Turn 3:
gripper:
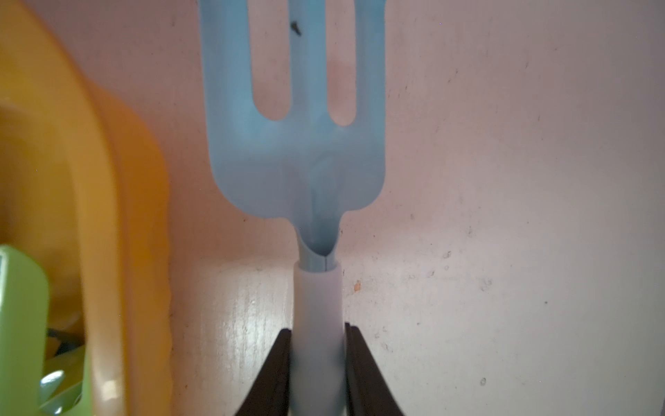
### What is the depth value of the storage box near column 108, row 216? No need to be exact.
58 millimeters

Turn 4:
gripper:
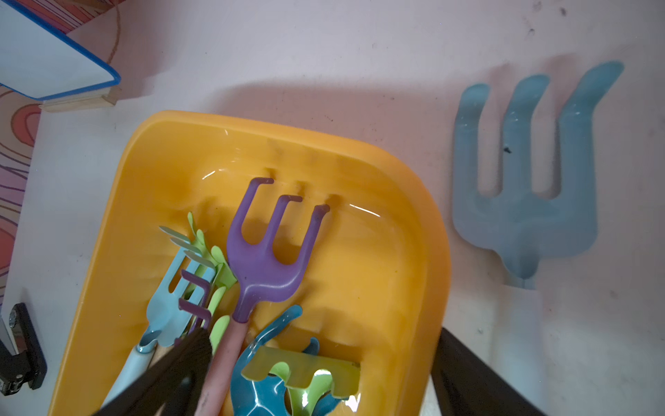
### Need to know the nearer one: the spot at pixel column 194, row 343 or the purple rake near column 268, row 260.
the spot at pixel column 194, row 343

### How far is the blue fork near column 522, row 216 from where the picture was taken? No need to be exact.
132 millimeters

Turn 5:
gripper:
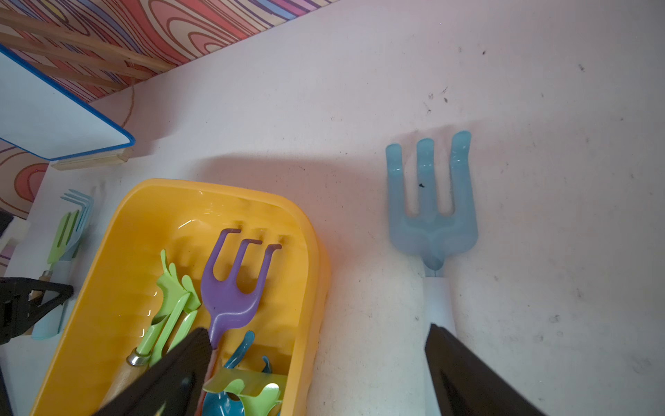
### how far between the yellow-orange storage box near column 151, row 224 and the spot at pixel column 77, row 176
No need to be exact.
327 millimeters

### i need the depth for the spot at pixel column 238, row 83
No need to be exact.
354 millimeters

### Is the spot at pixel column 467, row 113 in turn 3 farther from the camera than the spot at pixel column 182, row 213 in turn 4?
no

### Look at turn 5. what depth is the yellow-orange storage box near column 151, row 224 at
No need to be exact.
276 millimeters

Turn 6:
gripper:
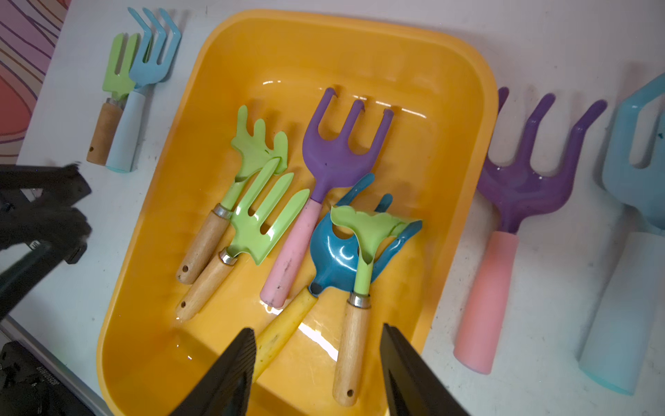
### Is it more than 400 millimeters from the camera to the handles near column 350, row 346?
no

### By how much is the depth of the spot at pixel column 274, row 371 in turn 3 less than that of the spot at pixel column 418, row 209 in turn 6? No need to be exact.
145 millimeters

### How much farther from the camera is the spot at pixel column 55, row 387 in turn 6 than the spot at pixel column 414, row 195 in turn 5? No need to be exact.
94 millimeters

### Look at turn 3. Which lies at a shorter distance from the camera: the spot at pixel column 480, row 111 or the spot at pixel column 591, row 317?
the spot at pixel column 480, row 111

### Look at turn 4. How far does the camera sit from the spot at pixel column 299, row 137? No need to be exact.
121 millimeters

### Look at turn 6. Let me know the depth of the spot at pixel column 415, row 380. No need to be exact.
66 millimeters

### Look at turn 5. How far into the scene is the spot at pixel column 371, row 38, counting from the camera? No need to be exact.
287 millimeters

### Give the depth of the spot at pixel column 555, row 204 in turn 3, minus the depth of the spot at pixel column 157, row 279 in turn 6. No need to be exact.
-80 millimeters

